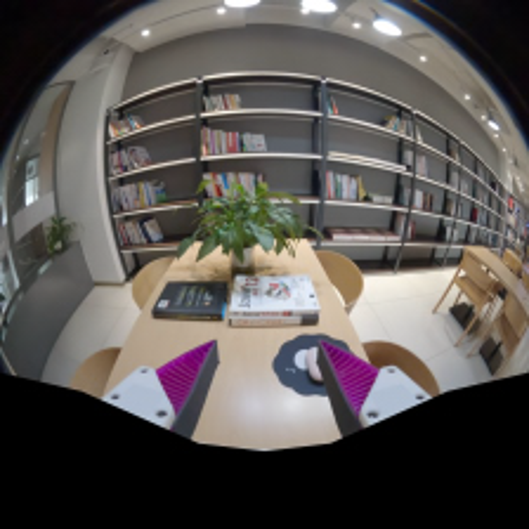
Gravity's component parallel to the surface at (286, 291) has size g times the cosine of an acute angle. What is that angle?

roughly 88 deg

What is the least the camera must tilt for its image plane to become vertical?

roughly 29 deg

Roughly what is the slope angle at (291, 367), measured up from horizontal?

roughly 1 deg

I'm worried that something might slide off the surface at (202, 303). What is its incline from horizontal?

roughly 1 deg

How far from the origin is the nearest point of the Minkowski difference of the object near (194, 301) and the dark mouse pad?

roughly 205 millimetres

